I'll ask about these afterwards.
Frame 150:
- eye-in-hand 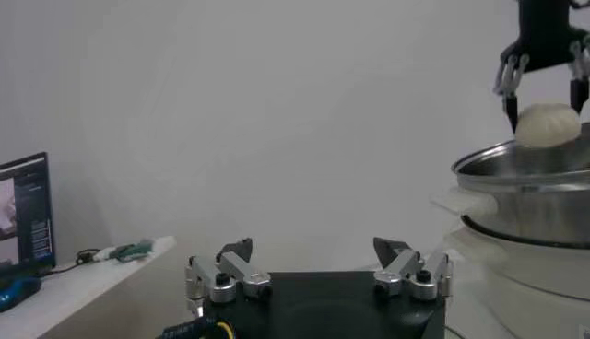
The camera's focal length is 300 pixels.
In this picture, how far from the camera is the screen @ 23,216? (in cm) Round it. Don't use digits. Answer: Sixty-two centimetres
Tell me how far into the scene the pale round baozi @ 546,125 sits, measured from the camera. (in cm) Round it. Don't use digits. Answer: Forty centimetres
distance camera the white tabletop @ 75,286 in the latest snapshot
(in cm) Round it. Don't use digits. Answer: Forty-three centimetres
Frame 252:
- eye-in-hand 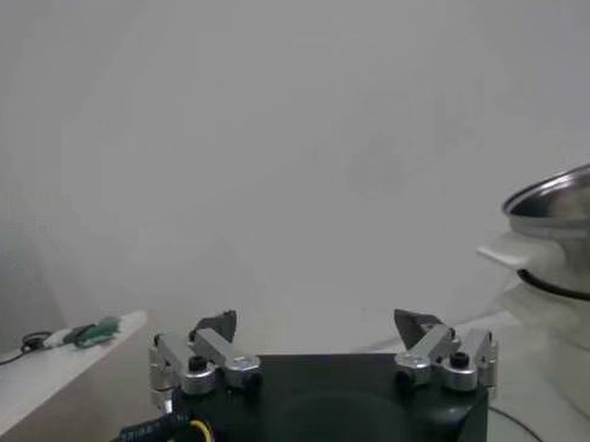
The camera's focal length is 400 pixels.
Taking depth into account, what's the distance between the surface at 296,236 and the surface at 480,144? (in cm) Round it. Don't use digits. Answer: Thirty-four centimetres
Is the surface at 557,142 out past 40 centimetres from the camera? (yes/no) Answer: Yes
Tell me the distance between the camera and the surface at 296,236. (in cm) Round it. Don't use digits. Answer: Sixty-nine centimetres
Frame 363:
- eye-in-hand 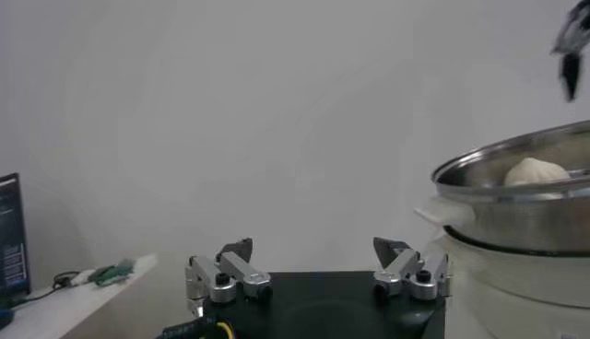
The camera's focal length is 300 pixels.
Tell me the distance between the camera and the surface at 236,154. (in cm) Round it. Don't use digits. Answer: Sixty-eight centimetres
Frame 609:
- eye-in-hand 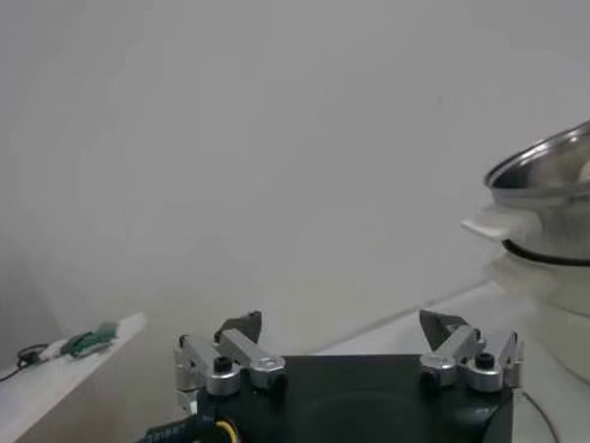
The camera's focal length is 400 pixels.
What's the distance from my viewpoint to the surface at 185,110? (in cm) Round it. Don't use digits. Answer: Sixty-seven centimetres
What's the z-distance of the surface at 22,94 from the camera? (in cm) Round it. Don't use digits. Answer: Sixty-nine centimetres
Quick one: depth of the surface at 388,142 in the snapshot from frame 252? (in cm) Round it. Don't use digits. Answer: Sixty-six centimetres
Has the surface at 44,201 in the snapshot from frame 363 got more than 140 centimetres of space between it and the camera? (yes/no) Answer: No
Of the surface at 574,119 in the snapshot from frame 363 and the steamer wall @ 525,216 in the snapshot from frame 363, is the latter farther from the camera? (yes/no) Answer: No
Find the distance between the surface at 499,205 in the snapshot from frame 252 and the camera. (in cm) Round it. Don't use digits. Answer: Sixty-six centimetres
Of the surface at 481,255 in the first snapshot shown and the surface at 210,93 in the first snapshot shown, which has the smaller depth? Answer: The surface at 481,255 in the first snapshot shown
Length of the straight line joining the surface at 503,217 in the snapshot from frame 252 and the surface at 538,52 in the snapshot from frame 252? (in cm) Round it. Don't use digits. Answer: Twenty-seven centimetres
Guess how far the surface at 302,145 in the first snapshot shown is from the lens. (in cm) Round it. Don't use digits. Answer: Sixty-seven centimetres
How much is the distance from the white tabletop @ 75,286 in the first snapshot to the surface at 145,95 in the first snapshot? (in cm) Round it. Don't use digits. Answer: Forty-three centimetres
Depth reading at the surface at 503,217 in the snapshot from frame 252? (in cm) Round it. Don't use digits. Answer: Sixty-six centimetres
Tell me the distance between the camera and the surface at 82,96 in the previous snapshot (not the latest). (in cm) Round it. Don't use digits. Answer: Sixty-eight centimetres
